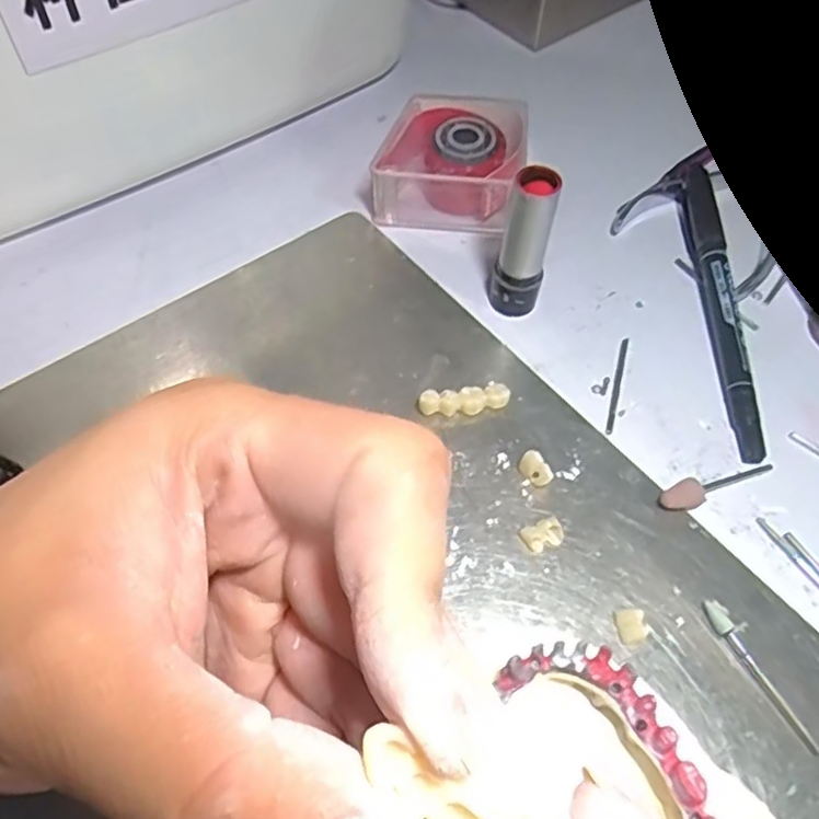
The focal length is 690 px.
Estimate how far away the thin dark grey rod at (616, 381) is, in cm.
25.6
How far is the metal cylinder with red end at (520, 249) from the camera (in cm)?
25.3
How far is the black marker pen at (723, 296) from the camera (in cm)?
27.1
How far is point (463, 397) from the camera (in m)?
0.242
